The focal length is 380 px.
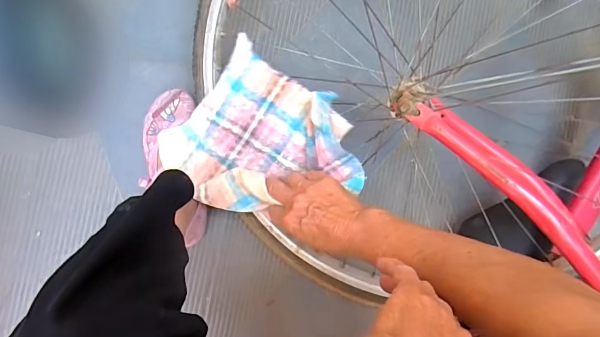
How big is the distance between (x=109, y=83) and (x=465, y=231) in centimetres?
59.9

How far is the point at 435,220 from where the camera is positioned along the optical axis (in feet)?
2.21

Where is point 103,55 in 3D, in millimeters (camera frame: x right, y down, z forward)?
(-294, -168, 575)

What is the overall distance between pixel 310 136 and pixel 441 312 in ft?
0.92

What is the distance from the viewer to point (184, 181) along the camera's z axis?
37.5cm

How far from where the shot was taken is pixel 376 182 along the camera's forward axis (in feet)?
2.16

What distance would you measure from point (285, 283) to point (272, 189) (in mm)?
235

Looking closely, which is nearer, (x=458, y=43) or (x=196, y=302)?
(x=196, y=302)

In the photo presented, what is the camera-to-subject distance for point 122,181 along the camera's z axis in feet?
2.01

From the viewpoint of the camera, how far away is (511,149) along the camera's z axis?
67.9 cm

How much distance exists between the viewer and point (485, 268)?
0.29 metres

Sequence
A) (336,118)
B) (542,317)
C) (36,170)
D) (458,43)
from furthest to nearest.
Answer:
(458,43), (36,170), (336,118), (542,317)

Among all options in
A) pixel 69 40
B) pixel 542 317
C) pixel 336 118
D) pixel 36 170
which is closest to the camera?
pixel 542 317

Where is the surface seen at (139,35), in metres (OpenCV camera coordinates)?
(-0.254, -0.211, 0.610)

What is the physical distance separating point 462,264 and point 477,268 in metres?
0.01

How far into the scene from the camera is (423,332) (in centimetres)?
22.6

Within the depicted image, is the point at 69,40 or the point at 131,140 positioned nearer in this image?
the point at 69,40

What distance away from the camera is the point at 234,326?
2.030 feet

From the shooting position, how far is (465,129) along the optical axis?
1.597 ft

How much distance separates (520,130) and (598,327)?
0.52 metres

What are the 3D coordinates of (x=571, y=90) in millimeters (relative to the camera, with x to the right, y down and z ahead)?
(497, -143, 705)

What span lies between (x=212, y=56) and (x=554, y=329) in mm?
482
